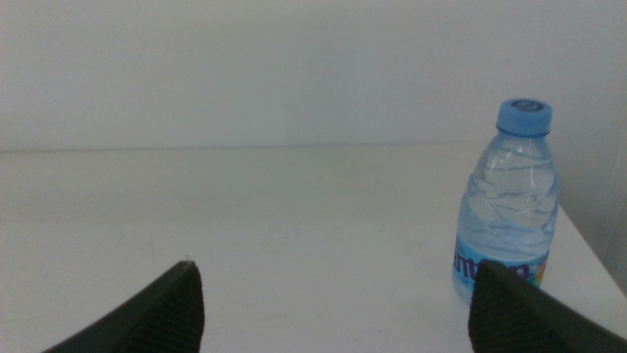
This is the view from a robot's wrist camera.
Would you say the blue cap is less than 0.13 meters from the gripper's fingertips?
no
